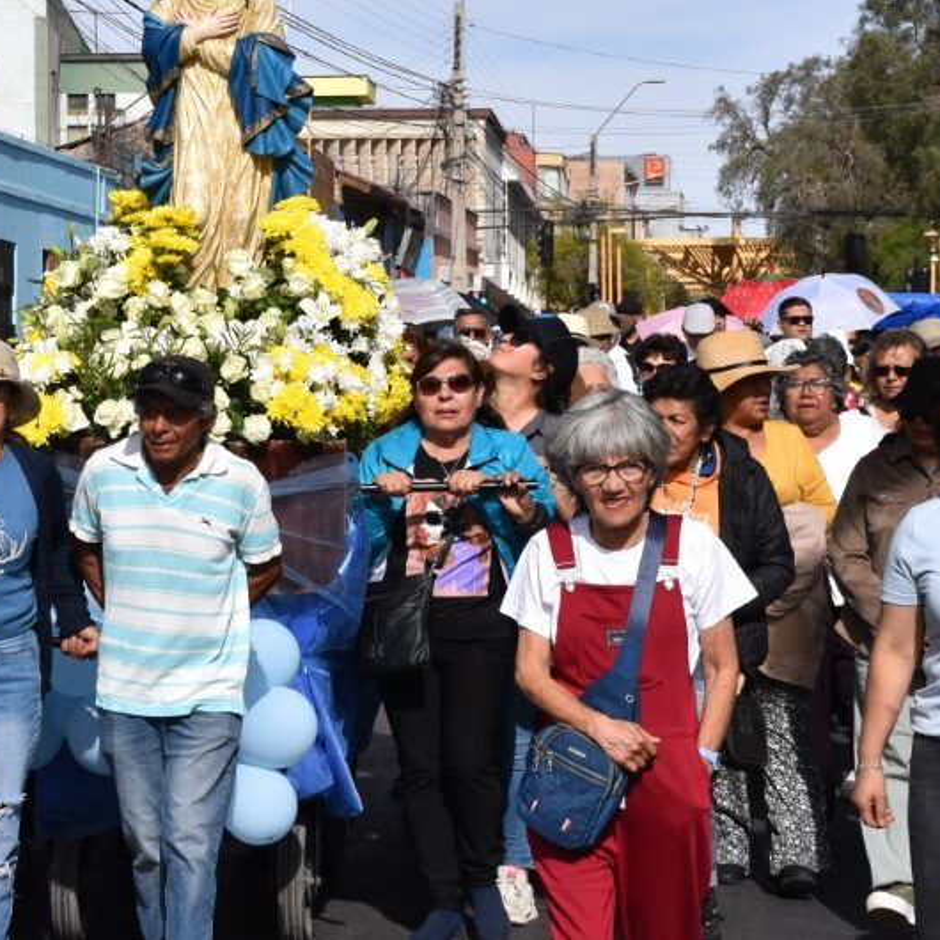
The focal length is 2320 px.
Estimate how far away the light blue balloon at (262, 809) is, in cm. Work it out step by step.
Edges: (261, 767), (261, 846)
Physical size ~ 22.5 cm
Apparent size = 846 - 767 = 79 px
Depth = focal length * physical size / apparent size = 2320 * 22.5 / 79 = 660.8 cm
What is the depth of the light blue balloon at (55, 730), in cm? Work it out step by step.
Edges: (55, 692), (35, 770)
Physical size ~ 24.0 cm
Apparent size = sqrt((55 - 35)**2 + (770 - 692)**2) = 81 px
Depth = focal length * physical size / apparent size = 2320 * 24.0 / 81 = 687.4 cm
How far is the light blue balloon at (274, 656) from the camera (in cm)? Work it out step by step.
Edges: (256, 618), (250, 706)
Physical size ~ 25.5 cm
Apparent size = sqrt((256 - 250)**2 + (706 - 618)**2) = 88 px
Depth = focal length * physical size / apparent size = 2320 * 25.5 / 88 = 672.3 cm
